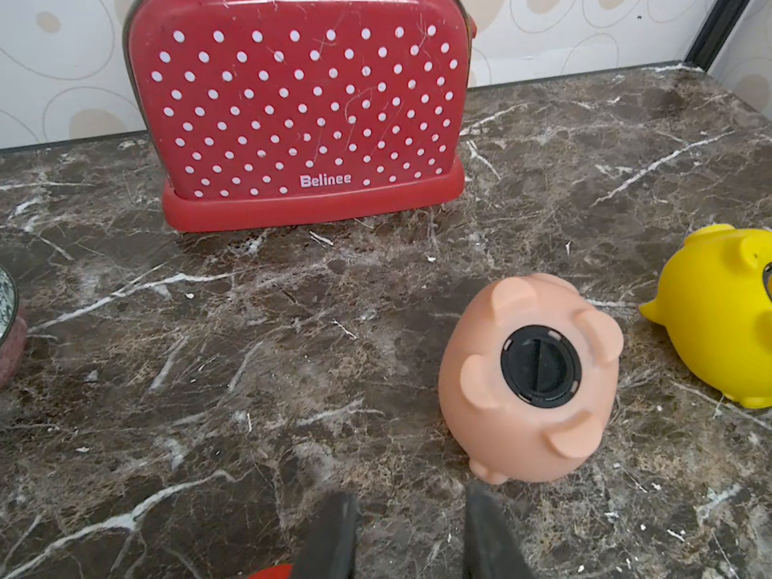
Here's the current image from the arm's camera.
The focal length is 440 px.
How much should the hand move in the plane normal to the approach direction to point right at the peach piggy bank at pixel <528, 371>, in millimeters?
Right 67mm and down 68mm.
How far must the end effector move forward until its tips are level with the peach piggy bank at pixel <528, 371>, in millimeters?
130mm.
